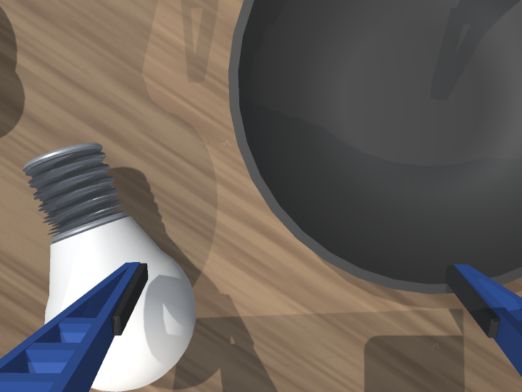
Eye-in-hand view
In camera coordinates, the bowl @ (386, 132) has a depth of 16.7 centimeters.
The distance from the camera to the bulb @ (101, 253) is 13.5 centimeters.
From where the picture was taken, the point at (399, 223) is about 16.1 centimeters away.
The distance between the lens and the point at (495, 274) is 14.1 centimeters.
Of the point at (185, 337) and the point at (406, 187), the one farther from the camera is the point at (406, 187).
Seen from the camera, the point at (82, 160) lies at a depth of 14.4 centimeters.
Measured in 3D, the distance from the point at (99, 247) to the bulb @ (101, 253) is 0.2 centimeters.
